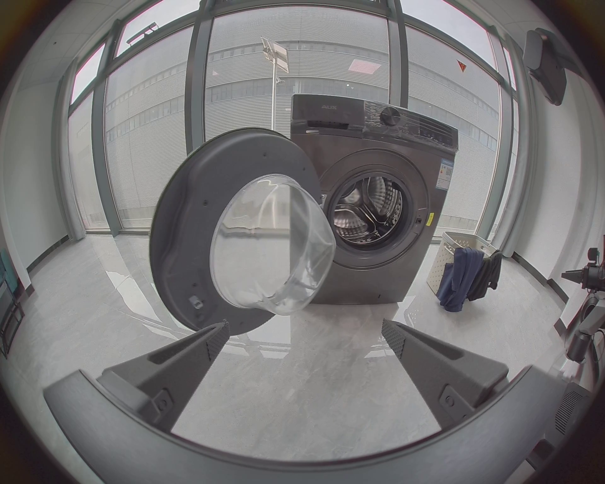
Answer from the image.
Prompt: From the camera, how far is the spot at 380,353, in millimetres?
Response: 539 millimetres

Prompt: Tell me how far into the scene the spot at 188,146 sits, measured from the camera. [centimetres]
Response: 94.5 centimetres

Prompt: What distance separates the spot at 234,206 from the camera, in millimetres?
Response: 237 millimetres

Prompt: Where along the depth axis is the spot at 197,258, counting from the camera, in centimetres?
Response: 21.1 centimetres

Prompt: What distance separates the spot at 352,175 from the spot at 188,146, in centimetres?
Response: 119.3 centimetres

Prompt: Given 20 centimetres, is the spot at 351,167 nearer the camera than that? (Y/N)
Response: N

